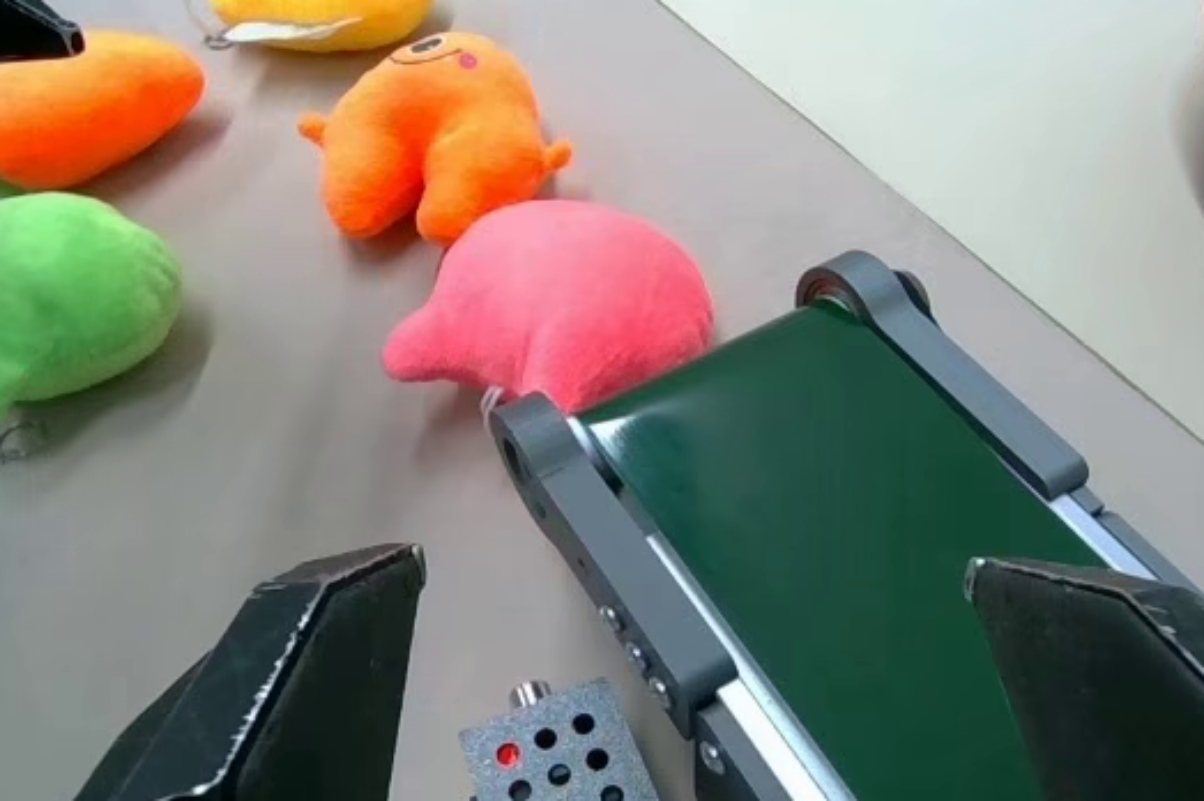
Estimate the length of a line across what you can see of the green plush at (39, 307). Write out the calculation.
Physical size: about 7.2 cm
Edge pixels: (0, 201), (72, 393)
Size in pixels = sqrt((72 - 0)^2 + (393 - 201)^2) = 205 px
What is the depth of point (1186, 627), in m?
0.070
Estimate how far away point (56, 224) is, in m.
0.301
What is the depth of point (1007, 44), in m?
0.427
